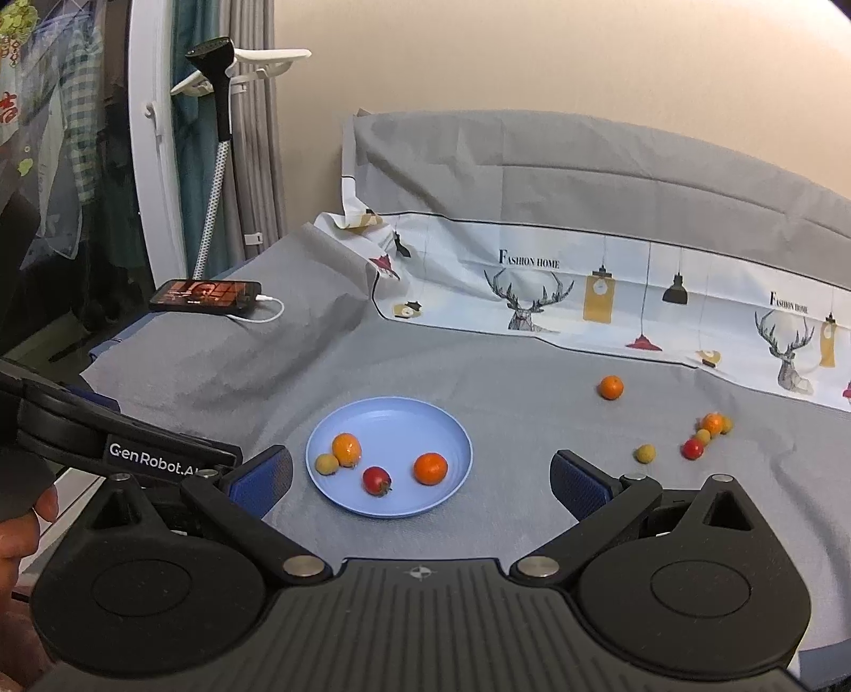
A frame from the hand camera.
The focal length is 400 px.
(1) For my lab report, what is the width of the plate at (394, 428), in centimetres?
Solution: approx. 19.3 cm
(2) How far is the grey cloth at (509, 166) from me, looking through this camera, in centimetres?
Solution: approx. 71.6 cm
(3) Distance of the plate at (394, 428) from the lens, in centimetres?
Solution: approx. 50.5 cm
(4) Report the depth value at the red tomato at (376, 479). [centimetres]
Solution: approx. 41.2 cm
